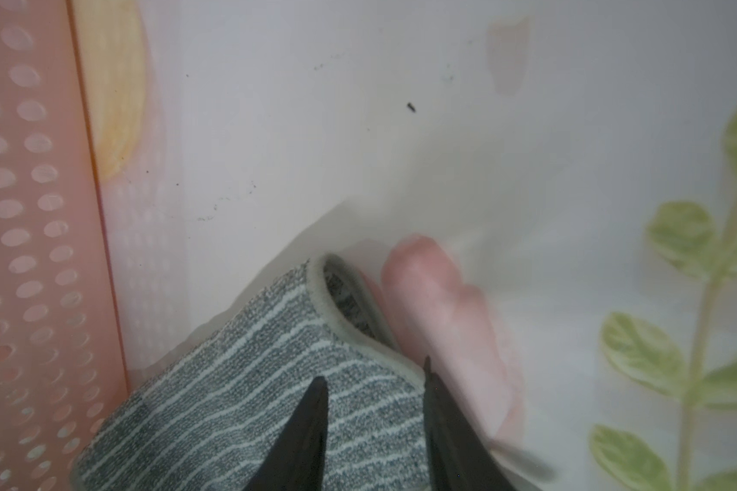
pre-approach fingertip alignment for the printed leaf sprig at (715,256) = 10.1 centimetres right / 4.3 centimetres up
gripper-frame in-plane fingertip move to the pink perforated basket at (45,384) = 20.5 centimetres left / 7.3 centimetres down
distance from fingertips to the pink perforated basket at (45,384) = 22.5 centimetres
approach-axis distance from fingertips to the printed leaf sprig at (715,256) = 1.2 centimetres
